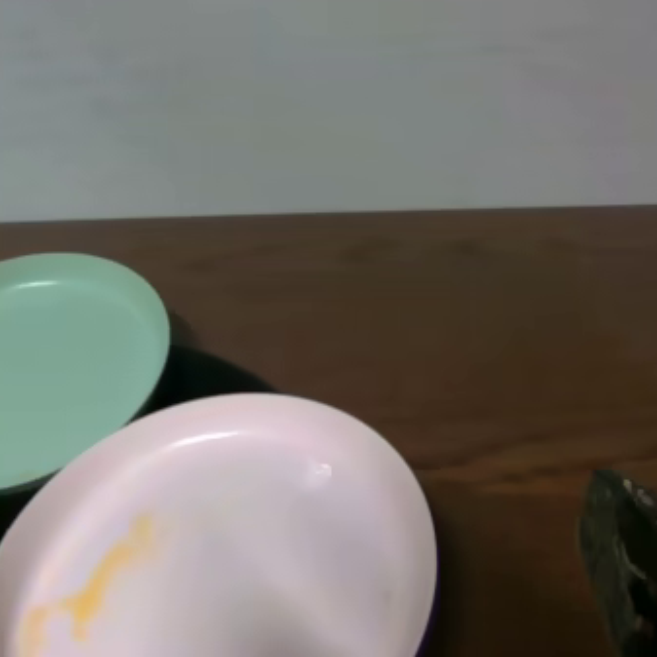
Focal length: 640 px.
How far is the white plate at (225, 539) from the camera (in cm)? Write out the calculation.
Actual size ≈ 17.8 cm
Edge pixels: (14, 525), (431, 525)
Apparent size = 431 - 14 = 417 px
Distance from the camera = focal length × actual size / apparent size = 640 × 17.8 / 417 = 27.3 cm
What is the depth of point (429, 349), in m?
0.408
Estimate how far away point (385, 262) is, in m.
0.513
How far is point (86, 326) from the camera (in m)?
0.403
